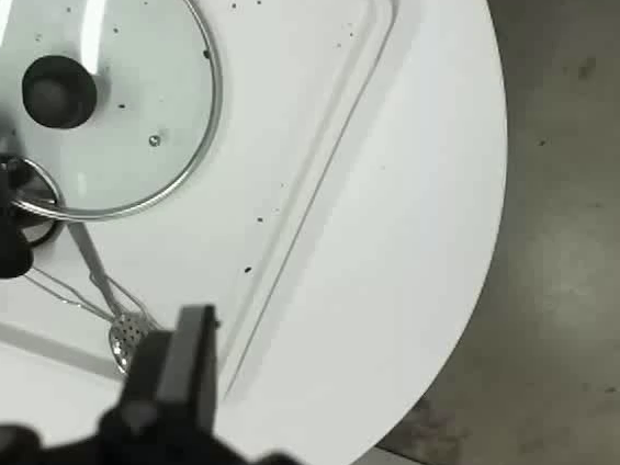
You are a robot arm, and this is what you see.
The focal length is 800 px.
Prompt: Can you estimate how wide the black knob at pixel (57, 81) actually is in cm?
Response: approximately 5.6 centimeters

